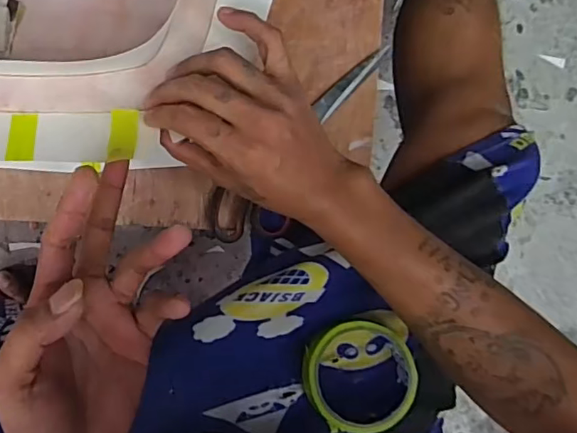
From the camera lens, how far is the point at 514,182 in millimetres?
518

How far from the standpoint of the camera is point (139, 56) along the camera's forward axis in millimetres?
356

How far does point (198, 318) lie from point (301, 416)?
122 mm

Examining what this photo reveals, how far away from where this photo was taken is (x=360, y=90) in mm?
530

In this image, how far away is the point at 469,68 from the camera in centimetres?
56.9

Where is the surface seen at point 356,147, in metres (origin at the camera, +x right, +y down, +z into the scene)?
(0.060, -0.067, 0.536)

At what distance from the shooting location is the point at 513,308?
38.4 cm

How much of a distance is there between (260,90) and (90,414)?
216 millimetres

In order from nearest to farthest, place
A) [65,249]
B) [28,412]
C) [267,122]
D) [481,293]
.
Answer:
[28,412], [65,249], [267,122], [481,293]

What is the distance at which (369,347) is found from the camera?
1.588 ft

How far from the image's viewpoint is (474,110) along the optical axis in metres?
0.55

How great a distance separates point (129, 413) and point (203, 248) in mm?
459

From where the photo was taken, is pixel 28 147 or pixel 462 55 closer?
pixel 28 147

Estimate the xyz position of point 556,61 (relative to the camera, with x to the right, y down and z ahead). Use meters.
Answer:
(0.370, -0.223, 0.847)

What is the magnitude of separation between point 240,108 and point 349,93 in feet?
0.77

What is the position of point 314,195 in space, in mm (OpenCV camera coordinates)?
(14, -14, 357)

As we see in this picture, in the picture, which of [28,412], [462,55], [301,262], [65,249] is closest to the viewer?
[28,412]

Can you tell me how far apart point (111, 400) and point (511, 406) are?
0.848ft

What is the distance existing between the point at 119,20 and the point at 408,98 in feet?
1.06

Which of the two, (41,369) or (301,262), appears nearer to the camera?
(41,369)

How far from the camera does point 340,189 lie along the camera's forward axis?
0.37m

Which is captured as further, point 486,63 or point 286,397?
point 486,63

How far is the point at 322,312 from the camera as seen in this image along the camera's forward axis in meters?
0.46
